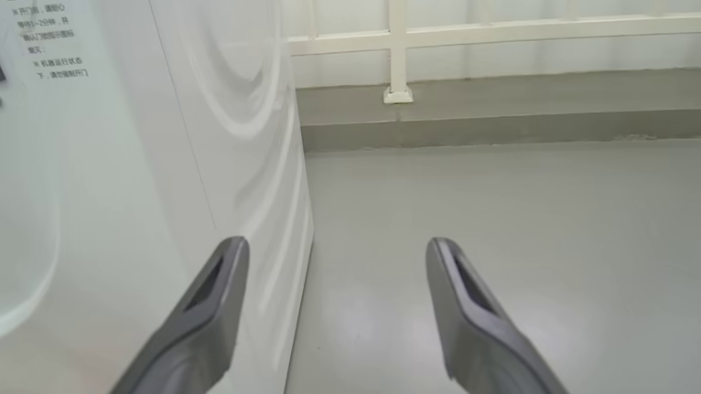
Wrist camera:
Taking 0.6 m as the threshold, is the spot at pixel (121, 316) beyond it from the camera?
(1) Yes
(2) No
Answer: 2
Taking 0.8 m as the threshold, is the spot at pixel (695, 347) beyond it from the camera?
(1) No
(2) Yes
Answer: 1
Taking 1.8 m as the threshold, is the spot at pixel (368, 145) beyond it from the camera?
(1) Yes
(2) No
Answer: 2
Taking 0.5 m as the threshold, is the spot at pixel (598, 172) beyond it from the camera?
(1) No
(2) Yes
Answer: 2
